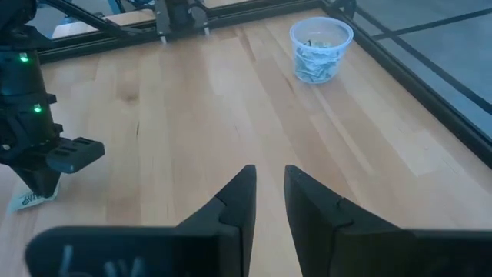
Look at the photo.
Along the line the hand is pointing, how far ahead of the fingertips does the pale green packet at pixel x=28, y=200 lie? In the pointing direction, the distance still to close between the jaws and the pale green packet at pixel x=28, y=200 is 20.5 centimeters.
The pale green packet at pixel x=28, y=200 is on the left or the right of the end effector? The pale green packet at pixel x=28, y=200 is positioned to the gripper's left.
